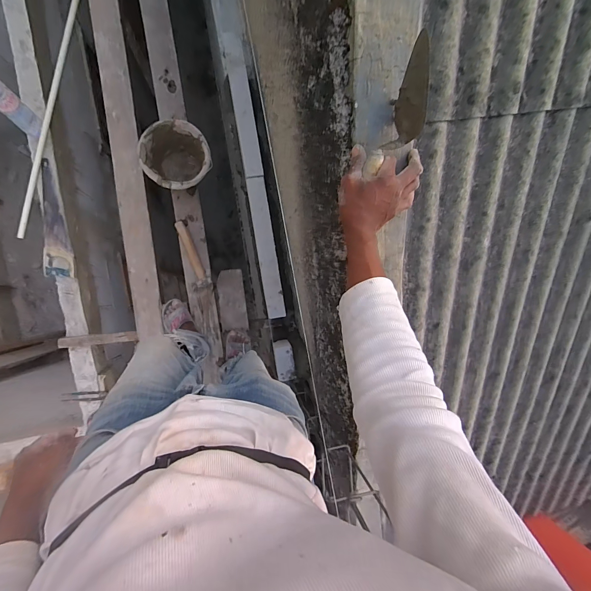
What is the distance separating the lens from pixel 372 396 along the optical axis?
0.353m

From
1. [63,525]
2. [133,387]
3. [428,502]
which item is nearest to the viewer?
[428,502]

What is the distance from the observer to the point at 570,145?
2.254 feet

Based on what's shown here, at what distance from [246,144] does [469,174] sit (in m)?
0.993

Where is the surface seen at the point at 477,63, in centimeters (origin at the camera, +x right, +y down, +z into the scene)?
(32.6, -41.6, 55.6)

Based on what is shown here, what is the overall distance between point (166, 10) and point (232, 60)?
0.410m

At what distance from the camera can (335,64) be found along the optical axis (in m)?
0.504

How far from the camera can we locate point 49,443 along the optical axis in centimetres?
52.2

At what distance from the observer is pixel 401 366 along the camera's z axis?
36.9 centimetres

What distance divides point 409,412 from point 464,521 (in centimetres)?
9.5

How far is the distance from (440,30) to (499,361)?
864 mm

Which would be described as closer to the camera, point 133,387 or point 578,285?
point 133,387

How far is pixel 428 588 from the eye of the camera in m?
0.194

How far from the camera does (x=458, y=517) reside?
9.34 inches

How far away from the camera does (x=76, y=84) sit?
1.764 metres

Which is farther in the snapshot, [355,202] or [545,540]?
[545,540]

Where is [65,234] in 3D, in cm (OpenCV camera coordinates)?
(-104.9, -28.1, 141.9)

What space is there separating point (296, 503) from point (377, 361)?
17.4cm

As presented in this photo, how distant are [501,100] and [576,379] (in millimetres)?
994

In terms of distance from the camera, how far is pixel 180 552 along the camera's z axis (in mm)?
244

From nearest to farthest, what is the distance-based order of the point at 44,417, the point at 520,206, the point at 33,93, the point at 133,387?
the point at 133,387
the point at 520,206
the point at 33,93
the point at 44,417

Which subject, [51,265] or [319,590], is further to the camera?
[51,265]

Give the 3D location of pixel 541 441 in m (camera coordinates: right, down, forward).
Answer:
(0.951, 0.564, 1.200)
